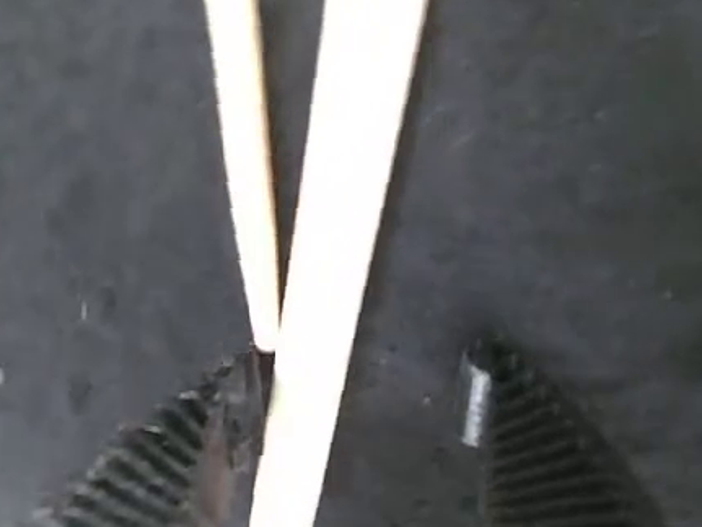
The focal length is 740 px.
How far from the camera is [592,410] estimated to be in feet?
0.407

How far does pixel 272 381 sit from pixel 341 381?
12mm

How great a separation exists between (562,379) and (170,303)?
65 mm

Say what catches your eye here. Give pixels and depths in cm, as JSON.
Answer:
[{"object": "black cloth-covered table", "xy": [588, 142], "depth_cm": 10.3}]

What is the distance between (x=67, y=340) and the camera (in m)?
0.122

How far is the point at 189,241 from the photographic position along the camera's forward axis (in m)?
0.112

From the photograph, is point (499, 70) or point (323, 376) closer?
point (499, 70)

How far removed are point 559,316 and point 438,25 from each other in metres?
0.048

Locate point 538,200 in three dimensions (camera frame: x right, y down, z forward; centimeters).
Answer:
(2.7, -0.9, 10.7)

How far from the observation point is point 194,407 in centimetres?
10.9

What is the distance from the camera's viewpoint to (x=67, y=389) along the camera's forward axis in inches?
4.99

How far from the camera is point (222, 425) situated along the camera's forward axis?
0.371 ft

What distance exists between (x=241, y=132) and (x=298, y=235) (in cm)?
1.8

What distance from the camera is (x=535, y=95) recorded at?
3.94 inches

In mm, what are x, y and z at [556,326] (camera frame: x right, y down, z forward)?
(32, 10, 117)

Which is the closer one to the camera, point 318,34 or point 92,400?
point 318,34

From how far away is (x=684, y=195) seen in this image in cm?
10.6
